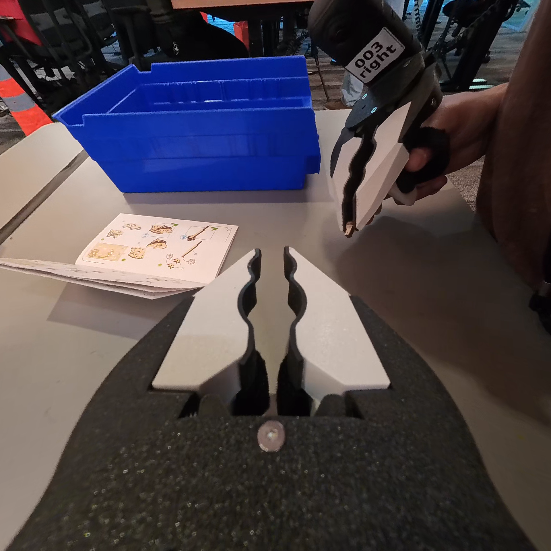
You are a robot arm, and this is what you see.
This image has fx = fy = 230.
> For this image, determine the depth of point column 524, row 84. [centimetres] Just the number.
19
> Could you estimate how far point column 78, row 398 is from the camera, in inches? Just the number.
7
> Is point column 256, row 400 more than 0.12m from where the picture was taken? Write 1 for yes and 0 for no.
1
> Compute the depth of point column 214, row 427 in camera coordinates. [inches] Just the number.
2
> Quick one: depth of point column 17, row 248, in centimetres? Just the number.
28
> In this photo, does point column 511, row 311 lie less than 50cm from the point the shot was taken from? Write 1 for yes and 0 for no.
1
